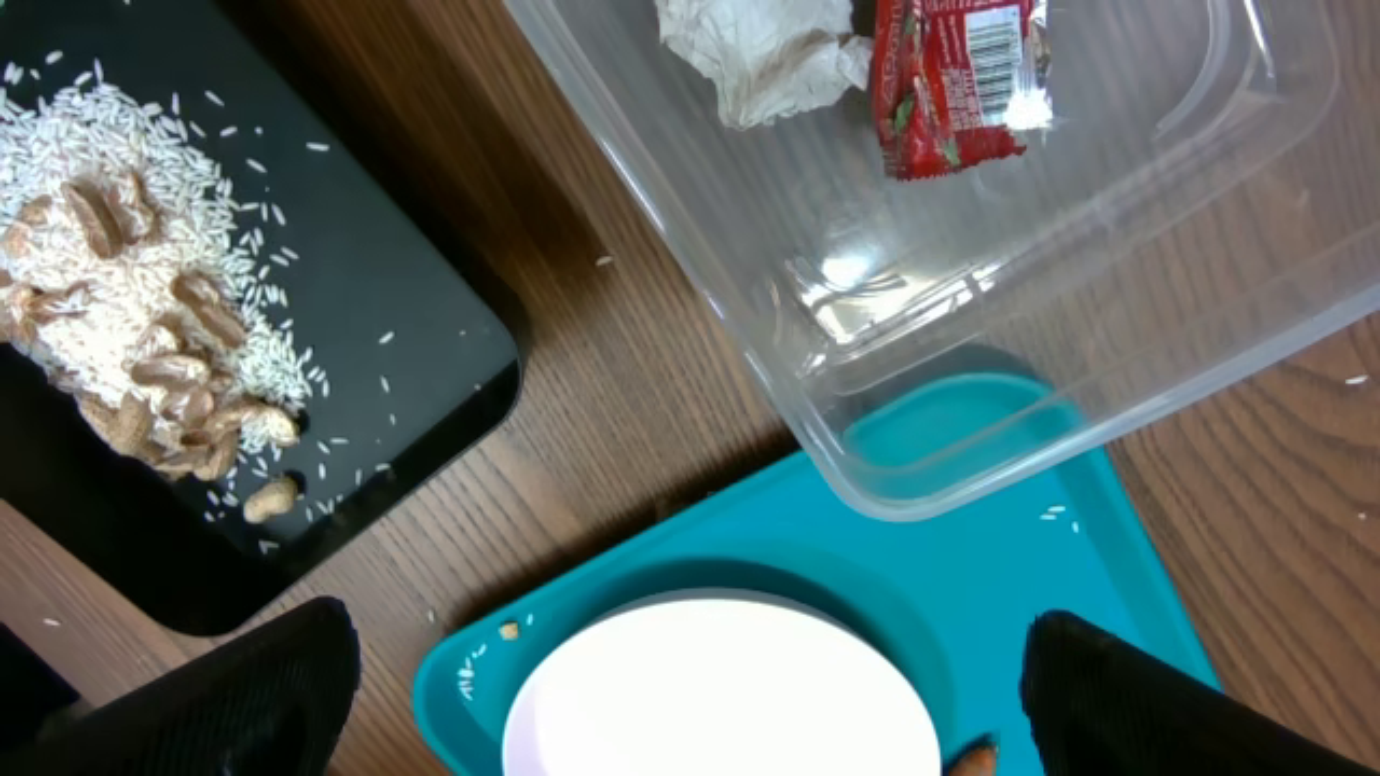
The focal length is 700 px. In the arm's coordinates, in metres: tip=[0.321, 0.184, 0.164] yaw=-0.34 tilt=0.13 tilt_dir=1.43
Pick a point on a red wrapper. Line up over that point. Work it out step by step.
Red wrapper: at (960, 63)
Where the gripper would land: (702, 329)
Gap right in the image ≈ 0.073 m
Gap up in the image ≈ 0.086 m
Image right, in the arm's axes = (cos(yaw), sin(yaw)) = (cos(-0.34), sin(-0.34)) = (0.943, -0.333)
Image up, in the arm's axes = (-sin(yaw), cos(yaw)) = (0.333, 0.943)
Move = gap right · image right + gap up · image up = 0.073 · (0.943, -0.333) + 0.086 · (0.333, 0.943) = (0.097, 0.057) m
New position = tip + move = (0.321, 0.184) + (0.097, 0.057) = (0.418, 0.241) m
Distance to move = √(0.097² + 0.057²) = 0.113 m
Already lined up (within 0.02 m)? 0.113 ≥ 0.02, so no
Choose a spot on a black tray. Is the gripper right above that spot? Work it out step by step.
Black tray: at (376, 279)
Where the gripper would land: (702, 329)
Gap right in the image ≈ -0.118 m
Gap up in the image ≈ 0.018 m
Image right, in the arm's axes = (cos(yaw), sin(yaw)) = (cos(-0.34), sin(-0.34)) = (0.943, -0.333)
Image up, in the arm's axes = (-sin(yaw), cos(yaw)) = (0.333, 0.943)
Move = gap right · image right + gap up · image up = -0.118 · (0.943, -0.333) + 0.018 · (0.333, 0.943) = (-0.105, 0.056) m
New position = tip + move = (0.321, 0.184) + (-0.105, 0.056) = (0.216, 0.240) m
Distance to move = √((-0.105)² + 0.056²) = 0.119 m
Lined up (within 0.02 m)? 0.119 ≥ 0.02, so no
